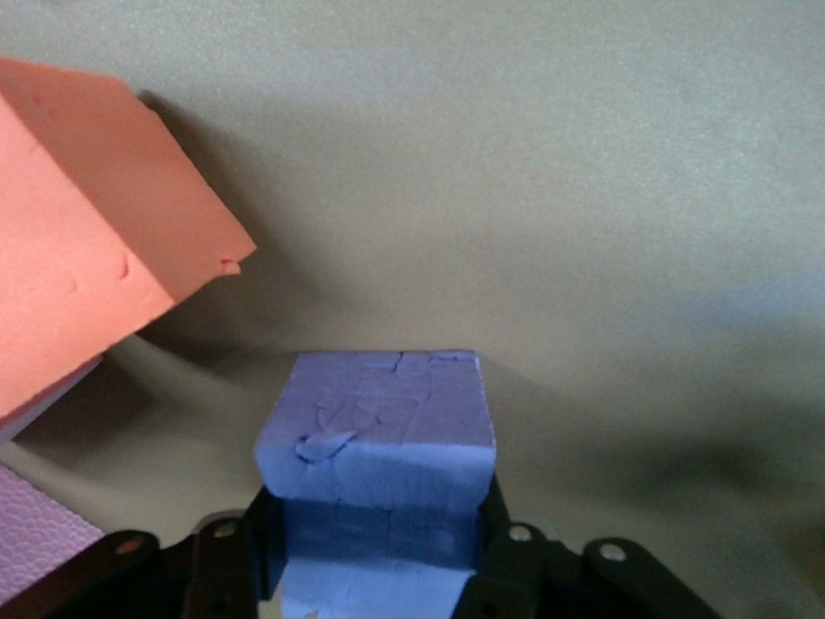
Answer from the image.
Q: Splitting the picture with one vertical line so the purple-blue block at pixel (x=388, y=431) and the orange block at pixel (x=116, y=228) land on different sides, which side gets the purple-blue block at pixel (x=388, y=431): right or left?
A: Right
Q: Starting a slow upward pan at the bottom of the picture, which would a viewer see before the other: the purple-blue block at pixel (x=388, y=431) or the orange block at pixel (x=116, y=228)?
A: The purple-blue block
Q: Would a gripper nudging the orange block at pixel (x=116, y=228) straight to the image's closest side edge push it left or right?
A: Left
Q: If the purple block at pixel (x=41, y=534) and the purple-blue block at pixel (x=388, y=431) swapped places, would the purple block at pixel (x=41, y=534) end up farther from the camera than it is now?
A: No
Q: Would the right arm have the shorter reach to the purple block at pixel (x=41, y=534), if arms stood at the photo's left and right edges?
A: No
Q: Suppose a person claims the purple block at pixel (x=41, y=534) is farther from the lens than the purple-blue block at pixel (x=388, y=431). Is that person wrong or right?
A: Right
